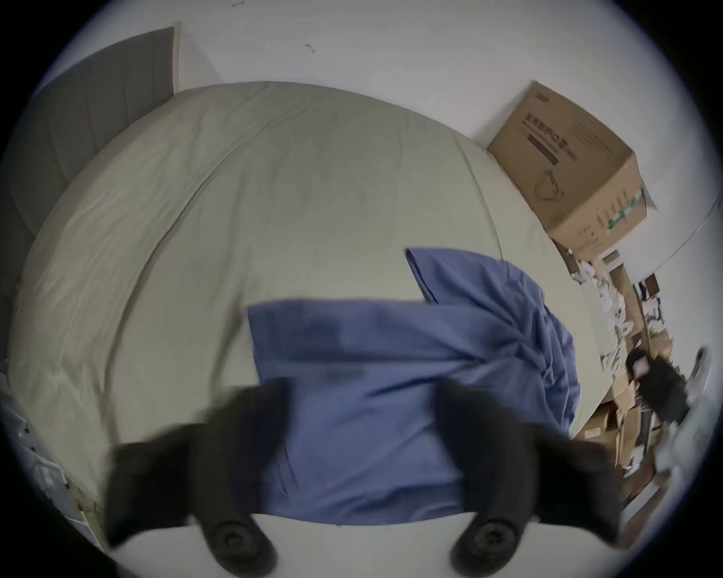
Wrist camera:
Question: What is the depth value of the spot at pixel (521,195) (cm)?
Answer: I'd estimate 62.3 centimeters.

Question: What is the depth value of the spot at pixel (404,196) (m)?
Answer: Roughly 0.315 meters from the viewpoint.

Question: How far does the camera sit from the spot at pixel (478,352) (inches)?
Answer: Roughly 8.1 inches from the viewpoint.

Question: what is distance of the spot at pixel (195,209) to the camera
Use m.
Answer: Somewhere near 0.195 meters.

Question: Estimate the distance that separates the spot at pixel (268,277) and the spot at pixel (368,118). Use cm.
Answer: It's about 53.8 centimeters.

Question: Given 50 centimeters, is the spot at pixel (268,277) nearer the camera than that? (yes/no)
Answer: Yes.

